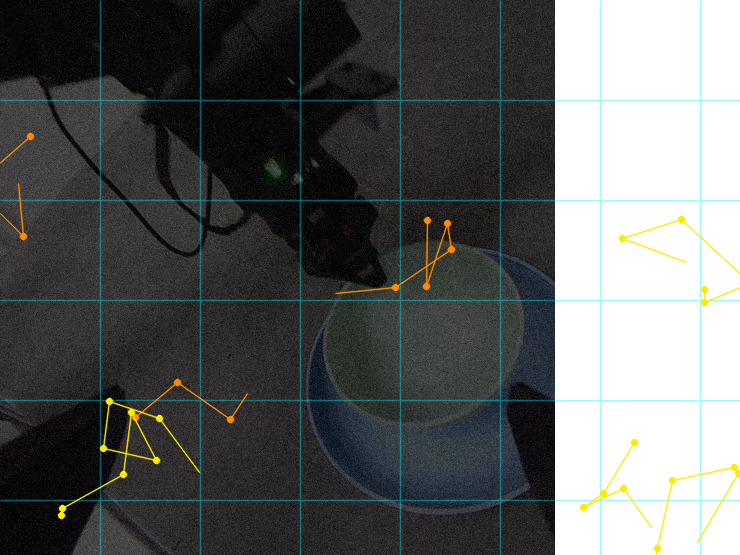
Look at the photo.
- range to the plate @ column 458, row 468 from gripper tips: 25.3 cm.
